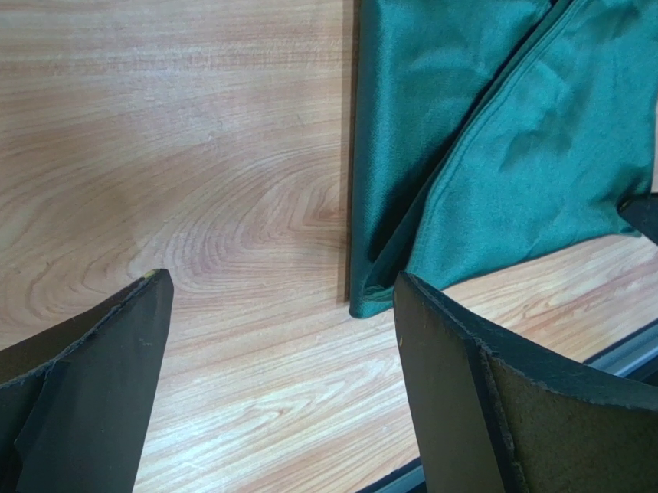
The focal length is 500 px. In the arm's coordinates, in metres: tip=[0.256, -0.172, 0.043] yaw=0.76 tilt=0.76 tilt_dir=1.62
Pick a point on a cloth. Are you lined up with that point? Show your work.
Cloth: at (513, 28)
Going straight down, the gripper lands at: (228, 247)
Gap right in the image ≈ 0.139 m
Gap up in the image ≈ 0.078 m
Image right, in the arm's axes = (cos(yaw), sin(yaw)) = (cos(0.76), sin(0.76)) = (0.725, 0.689)
Image up, in the arm's axes = (-sin(yaw), cos(yaw)) = (-0.689, 0.725)
Move = gap right * image right + gap up * image up = 0.139 * (0.725, 0.689) + 0.078 * (-0.689, 0.725) = (0.047, 0.152) m
New position = tip + move = (0.256, -0.172) + (0.047, 0.152) = (0.303, -0.020) m
Distance to move = sqrt(0.047^2 + 0.152^2) = 0.159 m
Lined up (within 0.02 m)? 0.159 >= 0.02, so no
